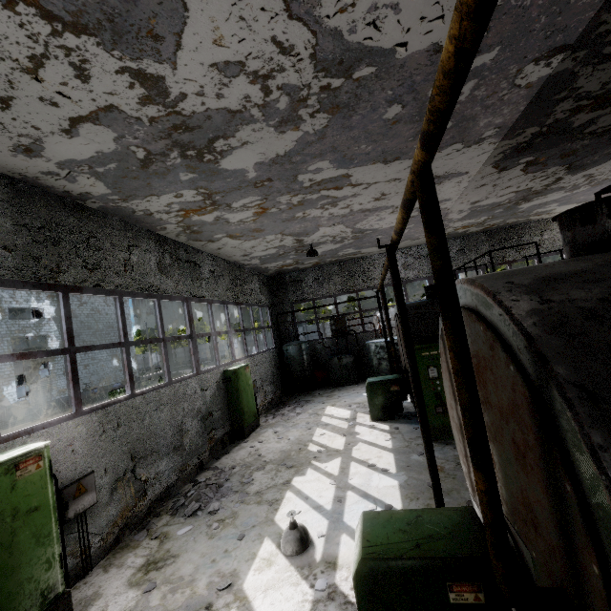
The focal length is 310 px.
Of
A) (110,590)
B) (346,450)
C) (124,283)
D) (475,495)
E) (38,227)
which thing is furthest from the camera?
(346,450)

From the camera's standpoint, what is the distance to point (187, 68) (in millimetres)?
3760

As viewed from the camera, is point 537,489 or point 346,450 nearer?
point 537,489

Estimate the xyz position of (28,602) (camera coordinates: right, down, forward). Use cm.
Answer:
(-364, 391, 401)

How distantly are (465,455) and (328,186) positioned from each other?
251 inches

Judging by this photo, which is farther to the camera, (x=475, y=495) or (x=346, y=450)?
(x=346, y=450)

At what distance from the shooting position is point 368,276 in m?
17.4

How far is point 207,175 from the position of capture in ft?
20.4

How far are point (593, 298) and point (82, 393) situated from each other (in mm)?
32650

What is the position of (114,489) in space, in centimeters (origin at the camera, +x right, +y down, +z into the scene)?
(-377, 362, 602)

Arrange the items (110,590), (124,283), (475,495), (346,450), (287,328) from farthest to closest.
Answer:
(287,328), (346,450), (124,283), (110,590), (475,495)

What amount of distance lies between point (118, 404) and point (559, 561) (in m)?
7.21

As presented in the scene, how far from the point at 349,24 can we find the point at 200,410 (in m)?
9.37

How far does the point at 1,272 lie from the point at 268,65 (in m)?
5.10

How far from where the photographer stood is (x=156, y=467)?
23.5 ft

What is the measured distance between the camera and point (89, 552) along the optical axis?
17.4 feet

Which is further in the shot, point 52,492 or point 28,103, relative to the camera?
point 52,492

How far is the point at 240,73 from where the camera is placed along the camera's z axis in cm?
396

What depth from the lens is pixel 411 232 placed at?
13.8m

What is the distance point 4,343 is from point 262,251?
2632 cm

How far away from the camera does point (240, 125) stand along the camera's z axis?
4934 millimetres

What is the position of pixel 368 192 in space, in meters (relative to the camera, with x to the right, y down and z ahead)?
(1.74, -3.14, 8.49)

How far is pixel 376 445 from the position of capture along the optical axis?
8.38 meters
